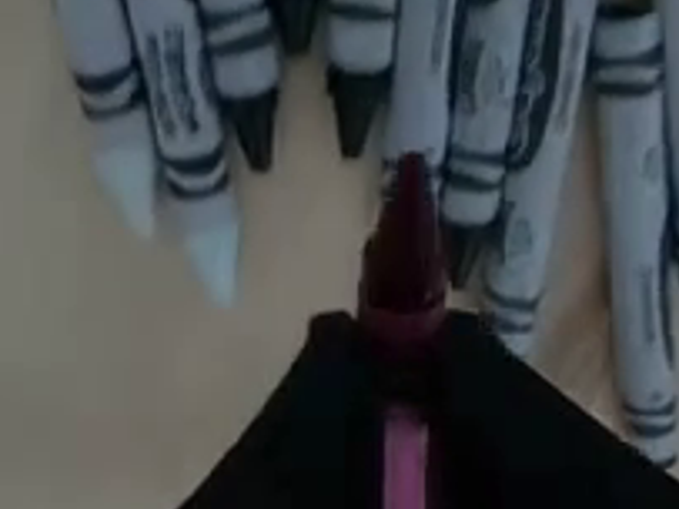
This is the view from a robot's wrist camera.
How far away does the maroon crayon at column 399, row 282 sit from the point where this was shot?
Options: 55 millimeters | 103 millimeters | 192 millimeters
103 millimeters
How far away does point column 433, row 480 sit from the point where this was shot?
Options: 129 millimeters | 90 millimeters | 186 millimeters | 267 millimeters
90 millimeters
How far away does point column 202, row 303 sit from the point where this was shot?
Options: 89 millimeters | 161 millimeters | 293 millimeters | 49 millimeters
161 millimeters
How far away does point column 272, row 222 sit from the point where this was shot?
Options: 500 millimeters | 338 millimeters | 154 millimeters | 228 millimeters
154 millimeters
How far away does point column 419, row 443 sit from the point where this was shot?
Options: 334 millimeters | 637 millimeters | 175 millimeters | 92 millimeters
92 millimeters
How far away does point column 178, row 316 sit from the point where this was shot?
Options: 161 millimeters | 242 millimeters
161 millimeters
